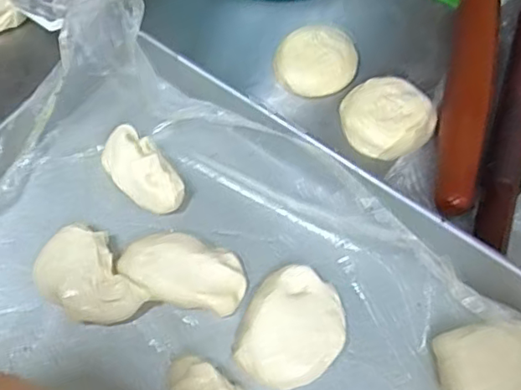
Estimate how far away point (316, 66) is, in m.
0.579
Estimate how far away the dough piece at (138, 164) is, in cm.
53.1
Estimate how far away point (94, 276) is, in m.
0.468
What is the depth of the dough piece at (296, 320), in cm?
46.3
